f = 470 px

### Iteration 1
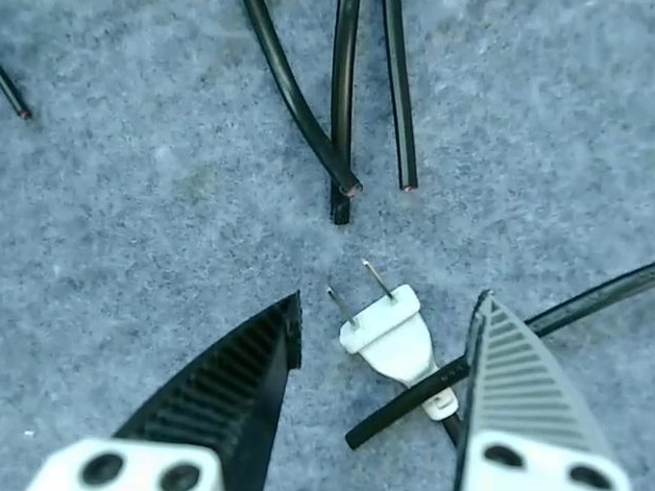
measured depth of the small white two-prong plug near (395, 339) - 0.13 meters
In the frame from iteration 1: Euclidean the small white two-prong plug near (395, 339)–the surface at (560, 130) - 0.07 meters

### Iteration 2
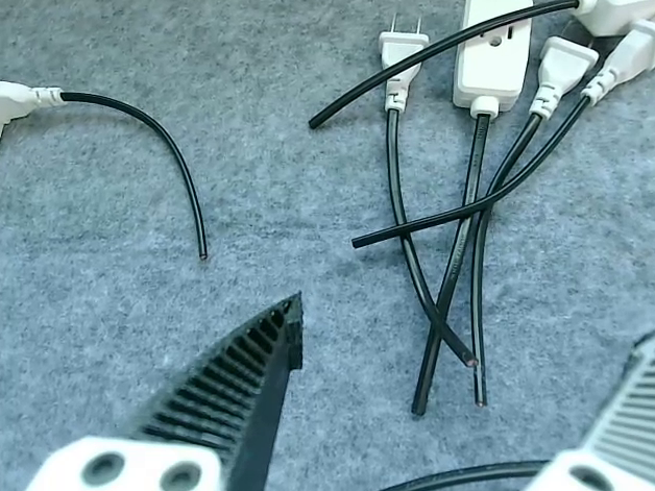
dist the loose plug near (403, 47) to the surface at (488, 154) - 0.07 meters
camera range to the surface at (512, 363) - 0.18 meters
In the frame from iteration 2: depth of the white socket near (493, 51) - 0.21 meters
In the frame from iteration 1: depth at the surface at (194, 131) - 0.13 meters
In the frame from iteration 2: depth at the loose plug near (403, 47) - 0.22 meters
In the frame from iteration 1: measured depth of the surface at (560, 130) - 0.12 meters
